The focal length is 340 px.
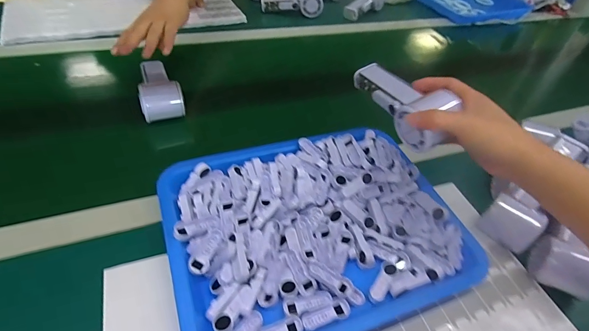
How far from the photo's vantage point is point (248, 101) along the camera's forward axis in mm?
778

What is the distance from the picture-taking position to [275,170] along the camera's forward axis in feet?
1.40

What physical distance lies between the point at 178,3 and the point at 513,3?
1.09 m

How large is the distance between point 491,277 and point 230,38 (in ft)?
2.16

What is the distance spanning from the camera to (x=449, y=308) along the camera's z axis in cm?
36.4

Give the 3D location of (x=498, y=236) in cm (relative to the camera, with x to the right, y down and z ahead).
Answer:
(25.9, 9.0, 42.0)

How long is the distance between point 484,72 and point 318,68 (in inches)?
31.00

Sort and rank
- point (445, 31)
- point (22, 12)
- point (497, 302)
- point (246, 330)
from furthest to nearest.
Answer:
point (445, 31) → point (22, 12) → point (497, 302) → point (246, 330)

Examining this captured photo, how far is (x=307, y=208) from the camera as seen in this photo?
39.8cm

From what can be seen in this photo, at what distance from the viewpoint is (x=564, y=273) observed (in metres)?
0.37

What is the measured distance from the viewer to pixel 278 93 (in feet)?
2.59

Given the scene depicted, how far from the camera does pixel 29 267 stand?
1.456ft

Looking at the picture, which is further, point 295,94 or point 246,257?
point 295,94

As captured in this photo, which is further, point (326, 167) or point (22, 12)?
point (22, 12)

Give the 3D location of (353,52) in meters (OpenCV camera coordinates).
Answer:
(0.133, -0.253, 0.763)

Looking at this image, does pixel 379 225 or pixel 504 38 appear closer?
pixel 379 225

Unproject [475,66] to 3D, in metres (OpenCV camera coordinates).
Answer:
(0.655, -0.357, 1.210)

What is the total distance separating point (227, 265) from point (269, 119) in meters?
0.48

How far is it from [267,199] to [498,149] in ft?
0.82

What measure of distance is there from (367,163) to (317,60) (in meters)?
0.41

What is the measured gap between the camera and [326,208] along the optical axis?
409 mm

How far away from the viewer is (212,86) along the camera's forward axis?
0.76m

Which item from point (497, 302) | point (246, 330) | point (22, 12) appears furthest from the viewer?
point (22, 12)
